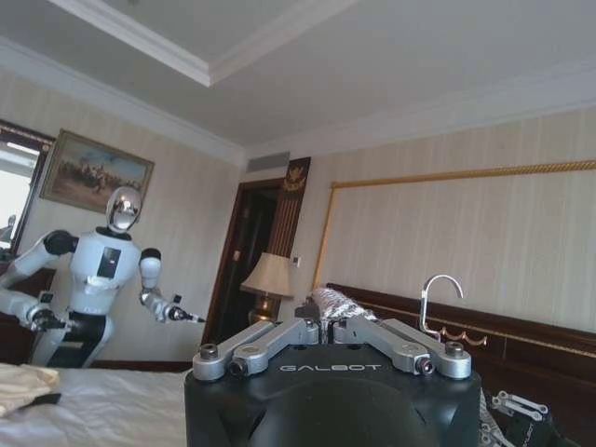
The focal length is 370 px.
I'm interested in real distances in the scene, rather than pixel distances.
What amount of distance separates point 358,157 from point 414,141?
0.483m

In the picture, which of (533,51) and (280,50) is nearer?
(533,51)

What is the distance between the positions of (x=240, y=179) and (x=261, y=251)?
0.857 meters

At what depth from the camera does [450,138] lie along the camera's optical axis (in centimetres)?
231.6

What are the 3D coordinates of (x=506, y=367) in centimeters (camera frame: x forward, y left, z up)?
(172.5, -97.4, -65.5)

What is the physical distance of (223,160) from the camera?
4055 mm

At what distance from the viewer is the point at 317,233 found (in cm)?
300.2

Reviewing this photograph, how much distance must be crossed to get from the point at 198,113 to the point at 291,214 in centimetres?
131.4

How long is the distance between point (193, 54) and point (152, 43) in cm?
28.3

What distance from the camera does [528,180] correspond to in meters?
1.911

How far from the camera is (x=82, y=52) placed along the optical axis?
2.733 meters

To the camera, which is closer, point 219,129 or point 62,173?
point 62,173

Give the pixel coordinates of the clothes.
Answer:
(329, 303)

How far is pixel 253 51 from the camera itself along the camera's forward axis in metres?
2.369

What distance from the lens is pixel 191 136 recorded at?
3801mm

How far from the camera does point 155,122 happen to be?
3.560m

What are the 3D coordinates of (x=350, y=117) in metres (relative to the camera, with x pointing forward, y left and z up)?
(2.934, -0.403, 0.890)

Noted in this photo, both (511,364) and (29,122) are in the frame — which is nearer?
(511,364)
